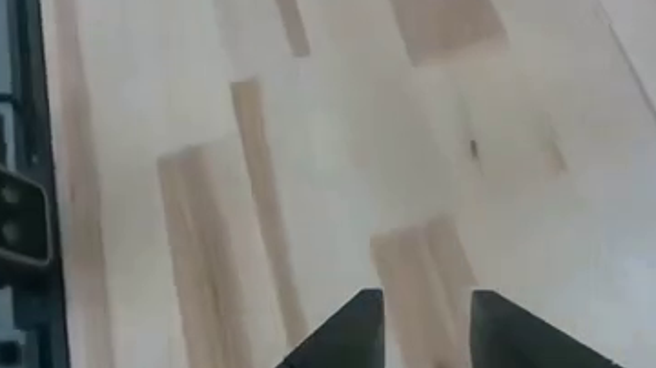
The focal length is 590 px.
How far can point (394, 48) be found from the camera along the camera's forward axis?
0.931 ft

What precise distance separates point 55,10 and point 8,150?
0.088 meters

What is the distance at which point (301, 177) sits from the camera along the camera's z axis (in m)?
0.271

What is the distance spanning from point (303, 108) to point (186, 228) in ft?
0.255

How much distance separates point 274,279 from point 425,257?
66 mm

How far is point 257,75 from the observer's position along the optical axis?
297mm

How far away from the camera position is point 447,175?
0.833ft

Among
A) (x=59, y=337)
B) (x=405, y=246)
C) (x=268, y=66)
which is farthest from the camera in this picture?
(x=268, y=66)

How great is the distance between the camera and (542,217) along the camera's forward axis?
0.237m

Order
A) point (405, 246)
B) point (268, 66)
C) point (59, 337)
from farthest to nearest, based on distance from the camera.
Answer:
point (268, 66)
point (59, 337)
point (405, 246)

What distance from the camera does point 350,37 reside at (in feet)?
0.960

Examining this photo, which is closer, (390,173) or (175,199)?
(390,173)

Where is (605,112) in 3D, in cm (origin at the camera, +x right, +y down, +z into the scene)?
(11.9, -3.1, 24.6)

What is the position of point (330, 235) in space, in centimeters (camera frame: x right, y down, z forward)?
(0.2, 2.3, 25.7)

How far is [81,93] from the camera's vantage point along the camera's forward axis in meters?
0.321

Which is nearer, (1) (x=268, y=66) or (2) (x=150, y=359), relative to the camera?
(2) (x=150, y=359)

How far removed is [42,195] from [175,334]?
0.093 meters

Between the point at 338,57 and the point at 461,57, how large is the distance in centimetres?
5.9

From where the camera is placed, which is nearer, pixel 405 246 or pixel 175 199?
pixel 405 246

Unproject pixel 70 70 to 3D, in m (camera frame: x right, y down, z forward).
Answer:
(-0.137, -0.060, 0.329)

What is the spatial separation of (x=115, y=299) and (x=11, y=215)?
5.6 cm

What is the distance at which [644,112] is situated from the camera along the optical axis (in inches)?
9.54

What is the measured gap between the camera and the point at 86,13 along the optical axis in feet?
1.119
